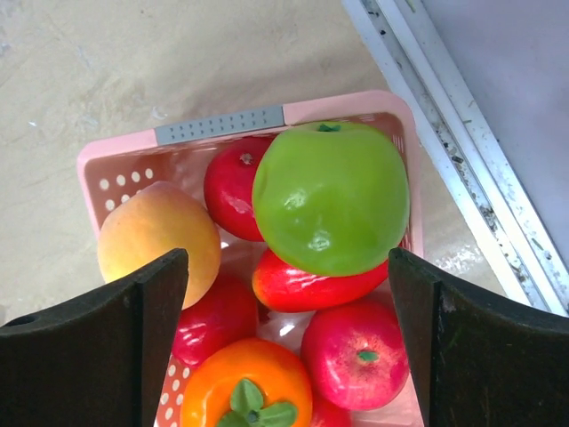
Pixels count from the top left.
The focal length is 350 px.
How wide is the green apple, for grasping purposes? Answer: approx. 7.5 cm
How far from the camera would you say the grey handle is? Answer: approx. 19.3 cm
Judging from the image, how far is the green apple located at (331, 198) from the orange located at (250, 391)? Answer: approx. 13.7 cm
Where along the depth axis is the orange, counting from the camera? Answer: approx. 21.2 cm
